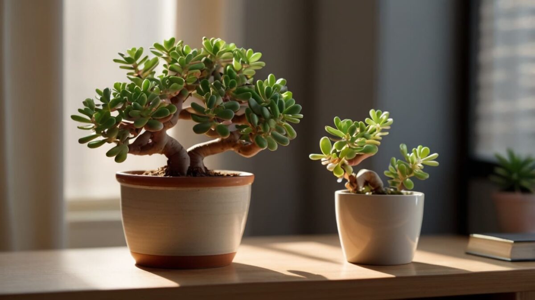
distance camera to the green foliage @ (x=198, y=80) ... 1.15 m
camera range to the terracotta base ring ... 1.11 m
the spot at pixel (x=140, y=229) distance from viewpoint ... 1.11 m
